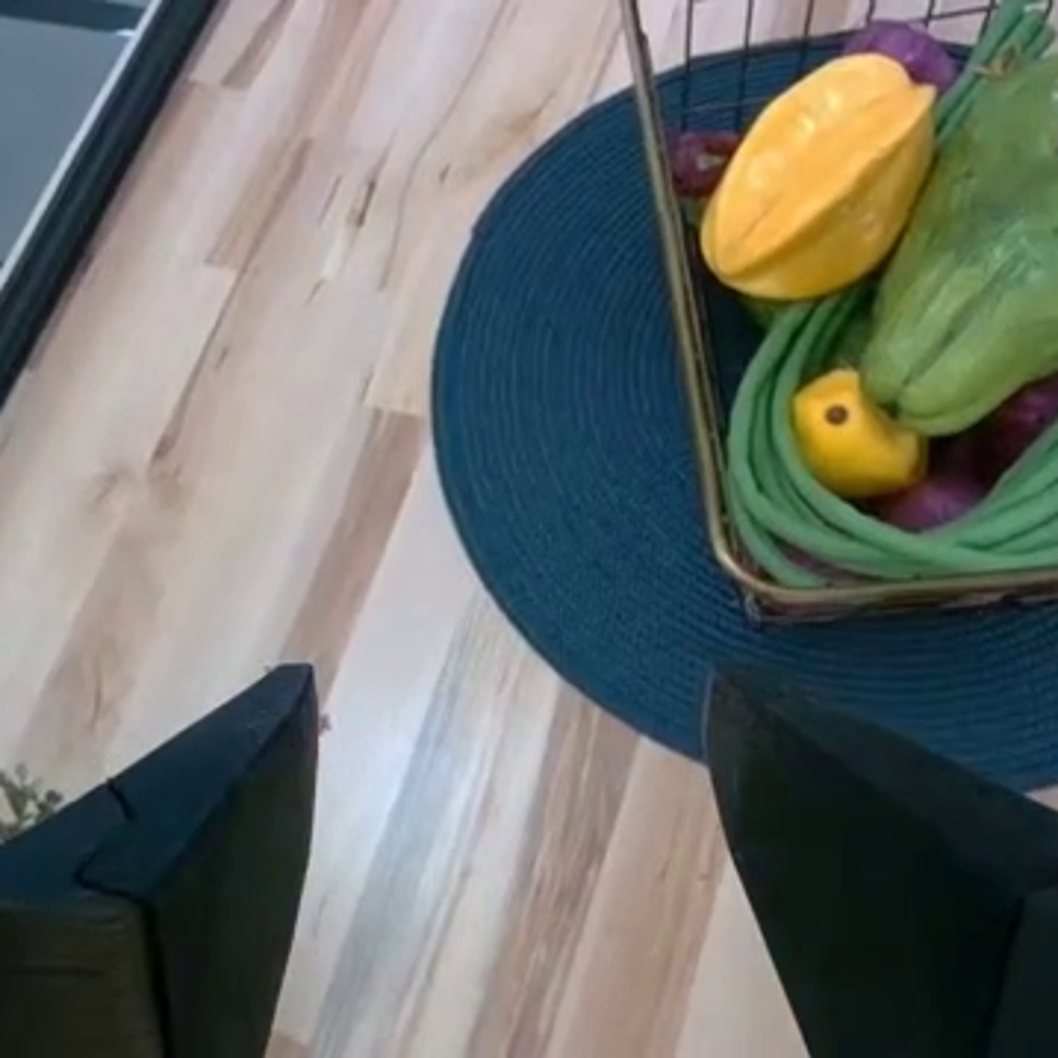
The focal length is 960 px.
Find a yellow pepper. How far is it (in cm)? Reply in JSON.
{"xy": [823, 178], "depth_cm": 34.4}
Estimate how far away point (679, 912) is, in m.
0.369
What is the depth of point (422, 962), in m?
0.379
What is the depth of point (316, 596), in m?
0.440
